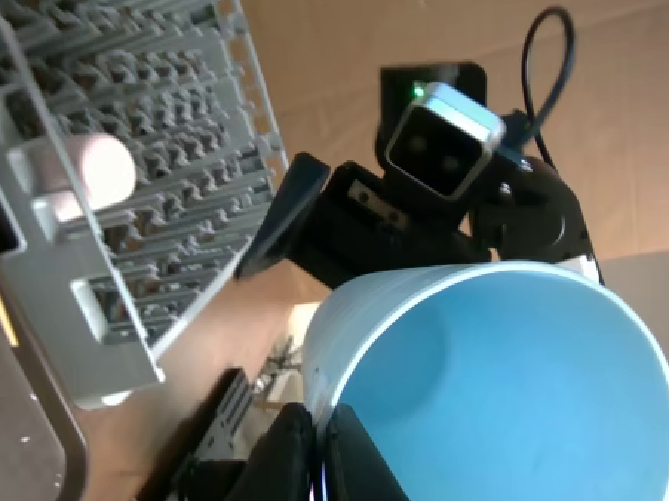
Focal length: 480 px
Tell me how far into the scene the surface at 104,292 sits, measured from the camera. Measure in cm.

39.0 centimetres

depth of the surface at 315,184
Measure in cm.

25.0 centimetres

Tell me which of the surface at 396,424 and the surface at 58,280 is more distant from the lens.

the surface at 58,280

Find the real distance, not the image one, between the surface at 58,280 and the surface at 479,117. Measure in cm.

34.1 centimetres

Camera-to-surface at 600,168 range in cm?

84.8 centimetres

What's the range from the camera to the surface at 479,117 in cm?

22.1 centimetres

